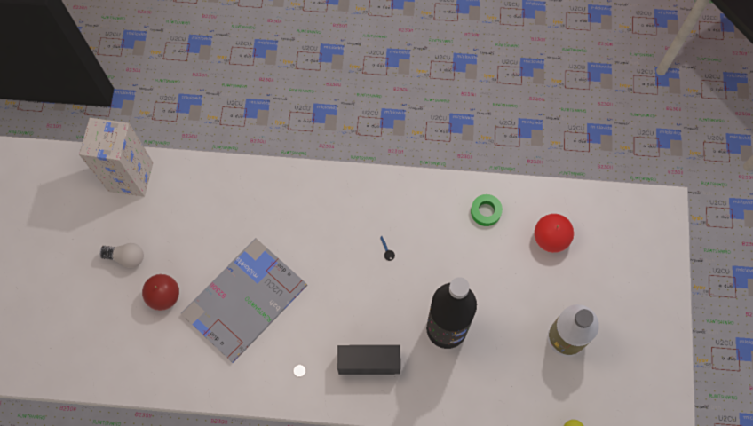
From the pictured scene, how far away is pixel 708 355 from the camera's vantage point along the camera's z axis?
246.9 centimetres

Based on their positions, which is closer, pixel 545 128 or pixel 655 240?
pixel 655 240

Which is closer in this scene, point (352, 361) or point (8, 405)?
point (352, 361)

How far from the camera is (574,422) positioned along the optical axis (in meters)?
1.61

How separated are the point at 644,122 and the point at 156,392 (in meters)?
1.68

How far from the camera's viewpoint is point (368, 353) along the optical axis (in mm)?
1625

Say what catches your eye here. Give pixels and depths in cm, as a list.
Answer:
- bottle (573, 330): 156.1 cm
- block (368, 359): 162.1 cm

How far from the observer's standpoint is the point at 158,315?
5.614 feet

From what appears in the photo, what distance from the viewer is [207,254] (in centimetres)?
175.0

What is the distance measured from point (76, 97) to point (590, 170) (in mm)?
1507

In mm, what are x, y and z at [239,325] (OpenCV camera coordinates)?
(-253, 207, 1693)

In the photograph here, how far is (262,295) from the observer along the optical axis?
171.2 cm

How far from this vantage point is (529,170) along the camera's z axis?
104.37 inches

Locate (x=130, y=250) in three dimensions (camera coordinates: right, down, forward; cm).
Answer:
(-45.8, 7.0, 170.5)

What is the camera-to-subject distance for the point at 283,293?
171.3 centimetres

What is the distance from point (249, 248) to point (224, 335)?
0.17m

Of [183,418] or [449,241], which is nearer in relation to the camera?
[449,241]

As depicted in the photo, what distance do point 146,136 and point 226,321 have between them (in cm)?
115.9
